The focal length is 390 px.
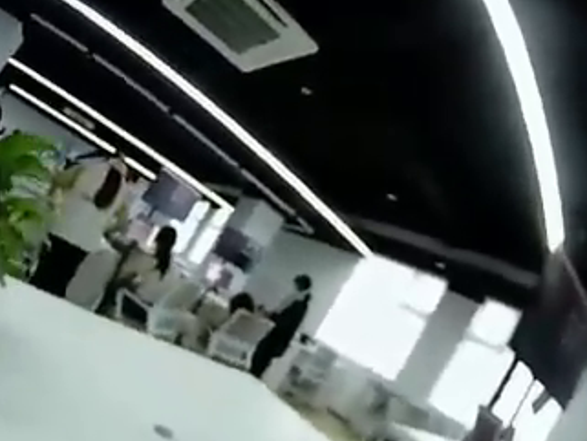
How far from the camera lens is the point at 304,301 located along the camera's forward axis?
3707 mm

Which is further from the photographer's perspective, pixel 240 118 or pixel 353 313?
pixel 353 313

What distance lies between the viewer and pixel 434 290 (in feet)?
16.456

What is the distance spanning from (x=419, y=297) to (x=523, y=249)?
76.16 inches

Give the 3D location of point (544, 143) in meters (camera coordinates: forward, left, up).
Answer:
(1.741, -1.302, 0.492)

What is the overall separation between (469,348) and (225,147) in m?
4.345

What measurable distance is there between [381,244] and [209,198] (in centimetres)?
282.5

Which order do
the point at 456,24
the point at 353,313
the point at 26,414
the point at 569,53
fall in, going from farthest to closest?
the point at 353,313 → the point at 456,24 → the point at 569,53 → the point at 26,414

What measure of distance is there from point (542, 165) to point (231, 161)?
4849 mm

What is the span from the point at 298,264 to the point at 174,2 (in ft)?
15.798

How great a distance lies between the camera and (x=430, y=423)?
387.6 cm

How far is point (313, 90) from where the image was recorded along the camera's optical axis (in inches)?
124.11

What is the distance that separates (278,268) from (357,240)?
5.490ft

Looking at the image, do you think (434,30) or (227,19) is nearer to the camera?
(434,30)

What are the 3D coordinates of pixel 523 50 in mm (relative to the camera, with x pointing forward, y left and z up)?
(1367, -956, 816)

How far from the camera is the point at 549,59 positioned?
1.545 meters

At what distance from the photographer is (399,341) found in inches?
189.43

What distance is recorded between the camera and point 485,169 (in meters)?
2.799

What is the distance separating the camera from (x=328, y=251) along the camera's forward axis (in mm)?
6348

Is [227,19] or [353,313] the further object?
[353,313]

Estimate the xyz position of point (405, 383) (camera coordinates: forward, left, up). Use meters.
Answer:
(4.397, -1.407, -2.005)

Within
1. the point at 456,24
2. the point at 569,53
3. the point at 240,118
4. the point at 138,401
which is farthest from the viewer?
the point at 240,118

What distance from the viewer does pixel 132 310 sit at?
2.466 m
